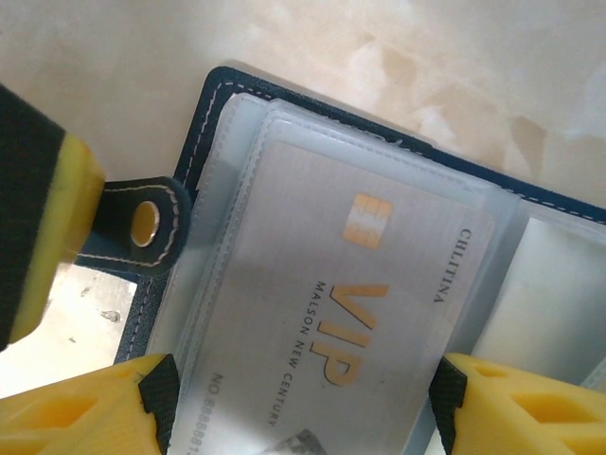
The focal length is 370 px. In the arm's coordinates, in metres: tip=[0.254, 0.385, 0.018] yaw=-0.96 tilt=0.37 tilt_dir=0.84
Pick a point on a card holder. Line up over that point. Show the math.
Card holder: at (287, 137)
Spot straight below the gripper: (305, 372)
Offset right in the image ≈ -0.004 m
Offset up in the image ≈ 0.057 m
Image right, in the arm's axes = (cos(yaw), sin(yaw)) = (cos(-0.96), sin(-0.96)) = (0.574, -0.819)
Image up, in the arm's axes = (-sin(yaw), cos(yaw)) = (0.819, 0.574)
Move = offset right × image right + offset up × image up = -0.004 × (0.574, -0.819) + 0.057 × (0.819, 0.574) = (0.044, 0.036) m
New position = tip + move = (0.254, 0.385) + (0.044, 0.036) = (0.298, 0.421) m
Distance to move = √(0.044² + 0.036²) = 0.057 m
Lined up already (within 0.02 m)? 0.057 ≥ 0.02, so no
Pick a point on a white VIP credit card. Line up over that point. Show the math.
White VIP credit card: at (346, 277)
Spot straight below the gripper: (305, 372)
Offset right in the image ≈ 0.009 m
Offset up in the image ≈ 0.025 m
Image right, in the arm's axes = (cos(yaw), sin(yaw)) = (cos(-0.96), sin(-0.96)) = (0.574, -0.819)
Image up, in the arm's axes = (-sin(yaw), cos(yaw)) = (0.819, 0.574)
Move = offset right × image right + offset up × image up = 0.009 × (0.574, -0.819) + 0.025 × (0.819, 0.574) = (0.026, 0.007) m
New position = tip + move = (0.254, 0.385) + (0.026, 0.007) = (0.280, 0.392) m
Distance to move = √(0.026² + 0.007²) = 0.027 m
Lined up already (within 0.02 m)? 0.027 ≥ 0.02, so no
